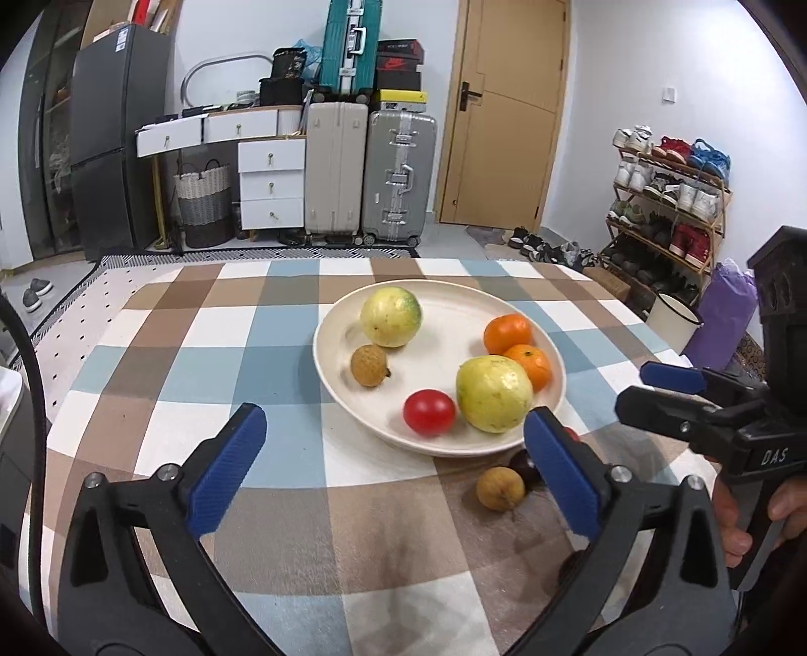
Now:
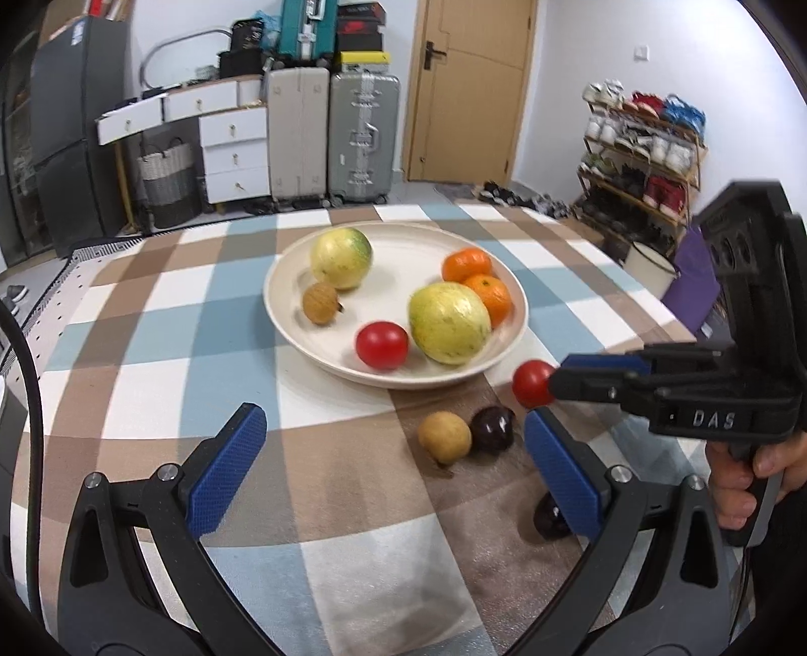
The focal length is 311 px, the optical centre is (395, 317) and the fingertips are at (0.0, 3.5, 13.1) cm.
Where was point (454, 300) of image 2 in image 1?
[503, 375]
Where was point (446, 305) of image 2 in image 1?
[495, 380]
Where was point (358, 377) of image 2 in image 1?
[405, 445]
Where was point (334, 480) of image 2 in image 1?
[377, 539]
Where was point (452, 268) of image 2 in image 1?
[496, 336]
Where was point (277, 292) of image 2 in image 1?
[324, 347]
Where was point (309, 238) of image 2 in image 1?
[357, 291]
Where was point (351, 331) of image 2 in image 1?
[399, 396]
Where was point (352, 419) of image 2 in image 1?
[396, 482]
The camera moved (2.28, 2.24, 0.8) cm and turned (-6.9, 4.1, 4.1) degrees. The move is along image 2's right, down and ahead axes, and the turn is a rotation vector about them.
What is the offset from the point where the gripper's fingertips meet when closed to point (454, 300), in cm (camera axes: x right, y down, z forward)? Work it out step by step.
Match in image 1: (503, 375)
Lens distortion: too large to triangulate
Depth ~ 21.4 cm
Right of the camera = (x - centre x) * depth / focal length = (454 - 395) * 21.4 / 311 = 4.1 cm
Down from the camera = (y - centre y) * depth / focal length = (300 - 317) * 21.4 / 311 = -1.2 cm
From the fingertips = (right, down, depth) - fingertips = (4.1, -1.2, 21.4) - (0.0, 3.5, 13.1) = (4.1, -4.7, 8.3) cm
Would the fingertips close on that exact spot? no
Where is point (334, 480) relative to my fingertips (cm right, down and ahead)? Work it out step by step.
Match in image 1: (377, 539)
Lens distortion: too large to triangulate
Depth ~ 16.7 cm
Right of the camera ~ -3.7 cm
Down from the camera ~ 9.8 cm
From the fingertips = (right, down, depth) - fingertips = (-3.7, 9.8, 16.7) - (0.0, 3.5, 13.1) = (-3.7, 6.3, 3.6) cm
Would the fingertips close on that exact spot? no
